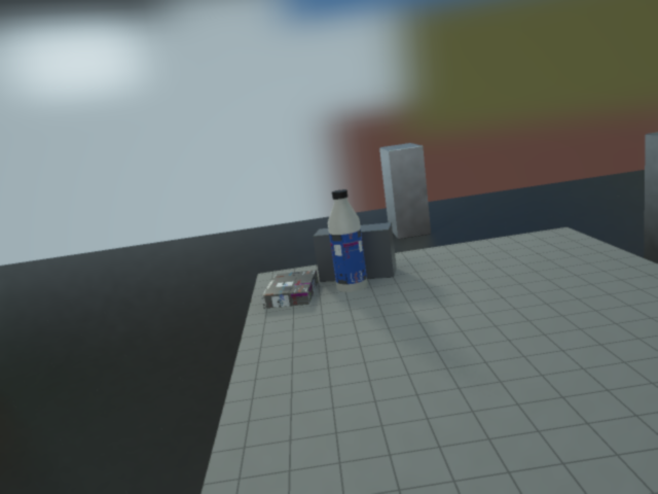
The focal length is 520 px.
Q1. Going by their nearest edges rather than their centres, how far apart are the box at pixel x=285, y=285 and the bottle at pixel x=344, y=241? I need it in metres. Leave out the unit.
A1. 0.04

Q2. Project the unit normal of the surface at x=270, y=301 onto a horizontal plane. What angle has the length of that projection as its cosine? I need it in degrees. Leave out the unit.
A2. 1

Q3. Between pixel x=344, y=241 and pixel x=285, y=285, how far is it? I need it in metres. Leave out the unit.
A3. 0.15

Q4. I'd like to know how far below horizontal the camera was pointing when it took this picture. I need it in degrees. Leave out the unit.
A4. 14

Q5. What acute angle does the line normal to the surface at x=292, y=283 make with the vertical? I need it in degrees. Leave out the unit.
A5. 0

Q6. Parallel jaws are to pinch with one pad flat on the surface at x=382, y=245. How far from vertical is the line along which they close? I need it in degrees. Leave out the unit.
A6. 90

